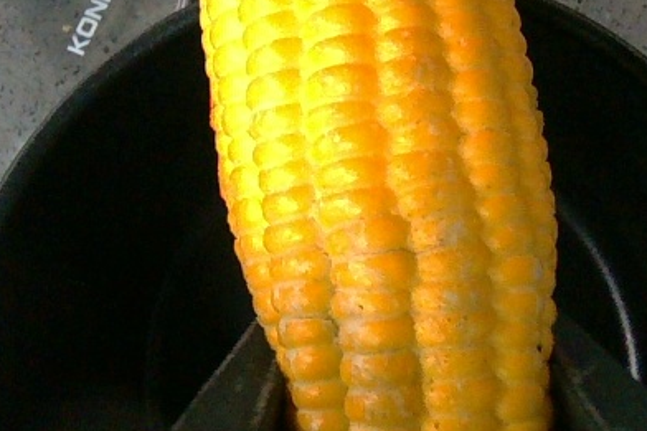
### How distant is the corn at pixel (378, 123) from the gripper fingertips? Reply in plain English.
The distance separating the corn at pixel (378, 123) from the fingertips is 3.5 cm.

